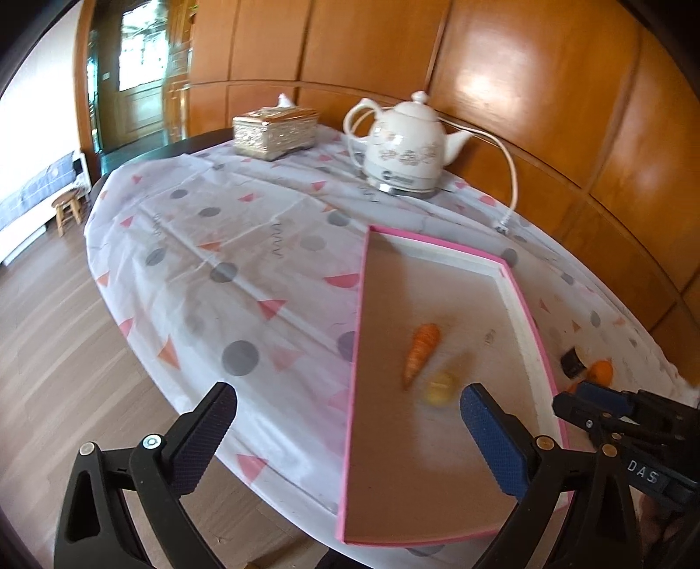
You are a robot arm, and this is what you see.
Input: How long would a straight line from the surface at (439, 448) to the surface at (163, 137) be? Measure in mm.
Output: 3145 millimeters
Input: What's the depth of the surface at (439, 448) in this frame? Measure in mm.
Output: 172 millimeters
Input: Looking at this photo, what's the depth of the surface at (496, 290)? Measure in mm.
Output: 309 millimeters
